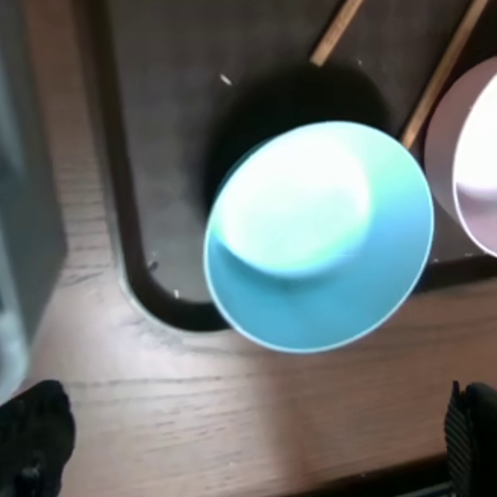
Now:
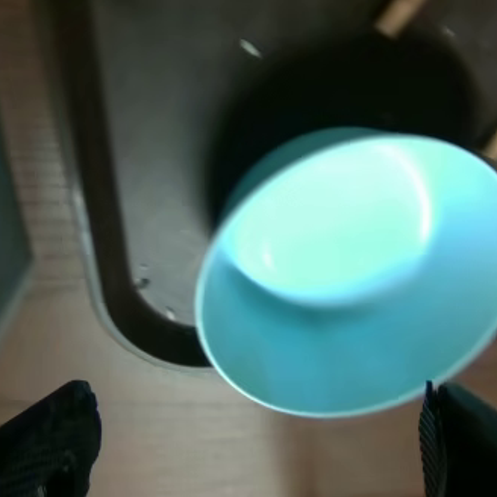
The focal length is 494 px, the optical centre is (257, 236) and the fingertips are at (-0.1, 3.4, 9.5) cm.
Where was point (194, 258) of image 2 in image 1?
[195, 242]
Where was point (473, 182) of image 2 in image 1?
[389, 158]
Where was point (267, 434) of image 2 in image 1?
[263, 404]
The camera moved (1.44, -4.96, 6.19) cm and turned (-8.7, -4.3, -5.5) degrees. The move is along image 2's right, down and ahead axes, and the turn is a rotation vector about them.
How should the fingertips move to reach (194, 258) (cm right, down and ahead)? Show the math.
Same point in image 1: (195, 242)
Lens distortion: small
Corrected for the turn = (195, 242) rotated by (8.7, 4.3, 5.5) degrees = (235, 163)
Disparity in y = 163 - 258 = -95 px
Pixels from centre = 163 - 236 = -73 px
Depth = (focal length * move down - pixels from centre * move ahead) / disparity = (494 * (-4.96) - (-73) * 6.19) / (-95) = (-2450.24 - (-451.87)) / (-95) = -1998.37 / (-95) = 21.0 cm
Right of the camera = (x - centre x) * depth / focal length = (194 - 257) * 21.0 / 494 = -2.7 cm
Down from the camera = (y - centre y) * depth / focal length = (258 - 236) * 21.0 / 494 = 0.9 cm
Offset = (right, down, depth) - fingertips = (-2.7, 0.9, 21.0) - (-0.1, 3.4, 9.5) = (-2.6, -2.5, 11.5) cm
Between the fingers? no
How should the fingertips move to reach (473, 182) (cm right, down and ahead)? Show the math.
Same point in image 1: (389, 158)
Lens distortion: small
Corrected for the turn = (389, 158) rotated by (8.7, 4.3, 5.5) degrees = (446, 92)
Disparity in y = 92 - 182 = -90 px
Pixels from centre = 92 - 236 = -144 px
Depth = (focal length * move down - pixels from centre * move ahead) / disparity = (494 * (-4.96) - (-144) * 6.19) / (-90) = (-2450.24 - (-891.36)) / (-90) = -1558.88 / (-90) = 17.3 cm
Right of the camera = (x - centre x) * depth / focal length = (473 - 257) * 17.3 / 494 = 7.6 cm
Down from the camera = (y - centre y) * depth / focal length = (182 - 236) * 17.3 / 494 = -1.9 cm
Offset = (right, down, depth) - fingertips = (7.6, -1.9, 17.3) - (-0.1, 3.4, 9.5) = (7.7, -5.3, 7.8) cm
Between the fingers? no
